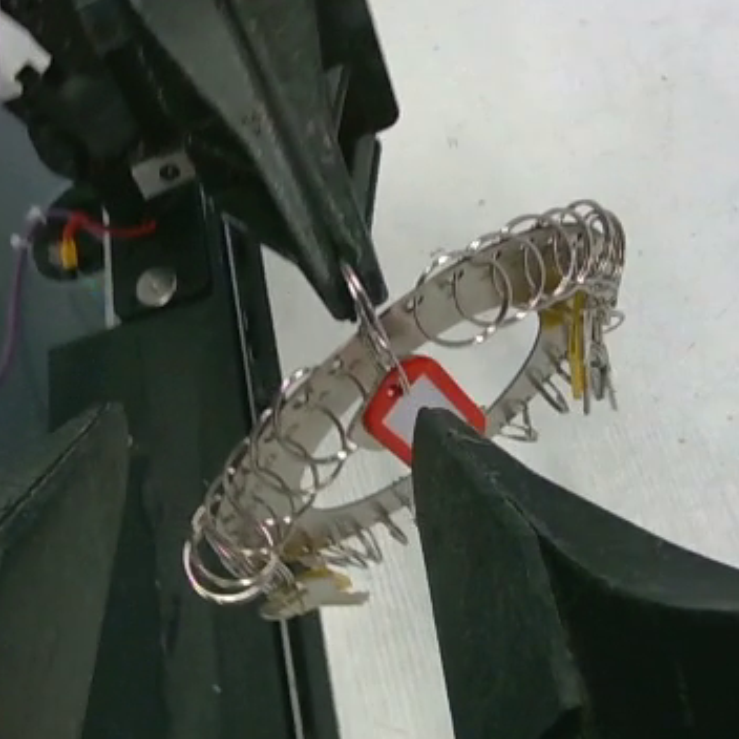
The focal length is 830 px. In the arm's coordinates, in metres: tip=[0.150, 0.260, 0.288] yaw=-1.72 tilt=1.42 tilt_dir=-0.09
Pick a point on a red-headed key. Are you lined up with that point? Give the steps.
Red-headed key: at (395, 410)
Spot straight below the gripper: (492, 666)
Offset right in the image ~ 0.017 m (as if seen from straight overhead; perspective puts the point's pixel left of the landing spot)
Offset up in the image ~ 0.016 m
Image right, in the arm's axes = (cos(yaw), sin(yaw)) = (cos(-1.72), sin(-1.72)) = (-0.149, -0.989)
Image up, in the arm's axes = (-sin(yaw), cos(yaw)) = (0.989, -0.149)
Move = offset right * image right + offset up * image up = 0.017 * (-0.149, -0.989) + 0.016 * (0.989, -0.149) = (0.013, -0.019) m
New position = tip + move = (0.150, 0.260) + (0.013, -0.019) = (0.163, 0.241) m
Length of the move = sqrt(0.013**2 + (-0.019)**2) = 0.023 m
Lined up (within 0.02 m)? 0.023 >= 0.02, so no
